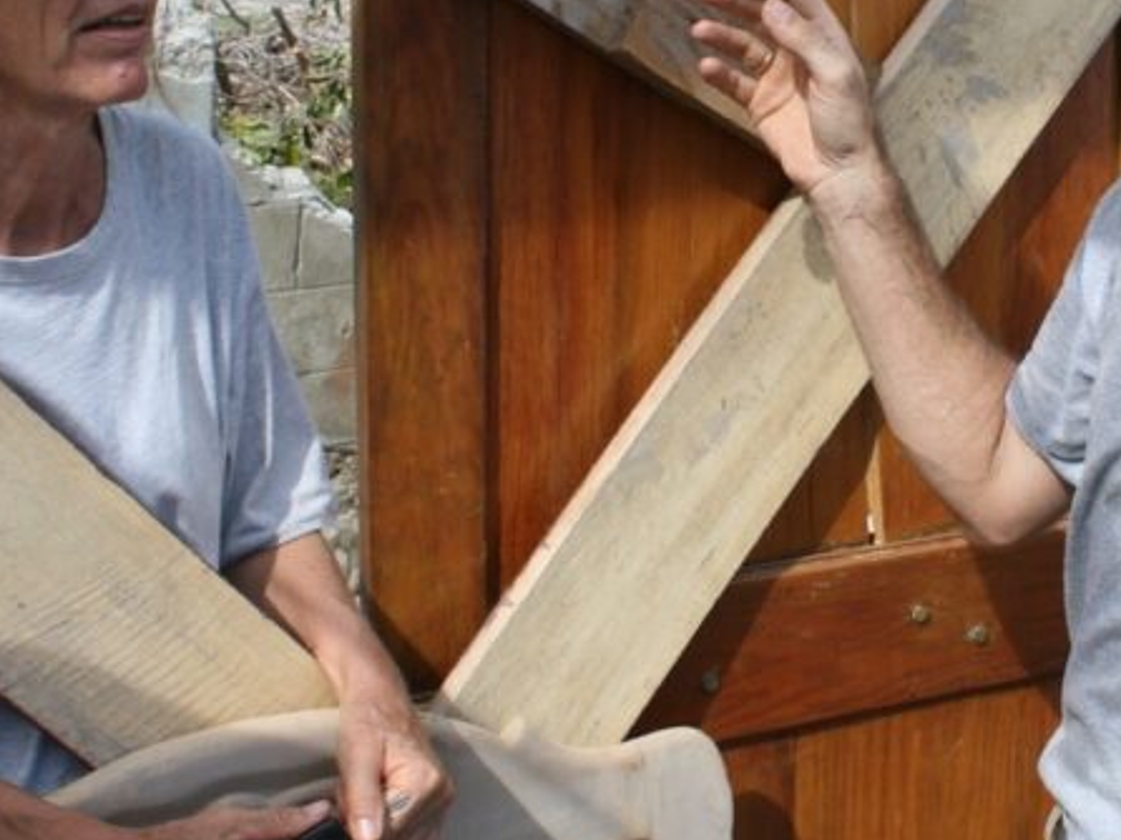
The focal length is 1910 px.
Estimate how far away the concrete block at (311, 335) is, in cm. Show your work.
Edges: (311, 287), (311, 373)
True span ≈ 26.5 cm
Span in the image = 373 − 287 = 86 px
Depth = focal length × true span ÷ span in the image = 1910 × 26.5 ÷ 86 = 588.5 cm
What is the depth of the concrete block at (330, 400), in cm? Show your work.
Edges: (335, 364), (334, 448)
True span ≈ 24.9 cm
Span in the image = √((335 − 334)² + (448 − 364)²) = 84 px
Depth = focal length × true span ÷ span in the image = 1910 × 24.9 ÷ 84 = 566.2 cm
